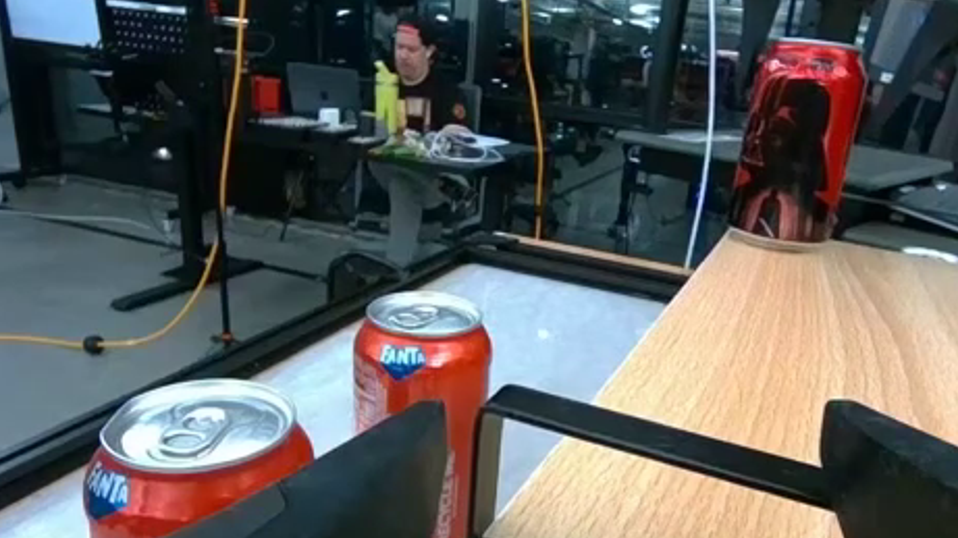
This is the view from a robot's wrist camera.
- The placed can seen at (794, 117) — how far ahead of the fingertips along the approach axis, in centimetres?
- Approximately 31.0 centimetres.
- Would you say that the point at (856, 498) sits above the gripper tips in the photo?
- No.
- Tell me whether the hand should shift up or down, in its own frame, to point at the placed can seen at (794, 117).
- For pointing at the placed can seen at (794, 117), the required vertical shift in the gripper's own frame is up.
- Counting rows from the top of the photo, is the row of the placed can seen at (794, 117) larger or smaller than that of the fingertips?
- The row number is smaller for the placed can seen at (794, 117).
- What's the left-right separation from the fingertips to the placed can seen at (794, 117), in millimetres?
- Roughly 120 millimetres right for the placed can seen at (794, 117).
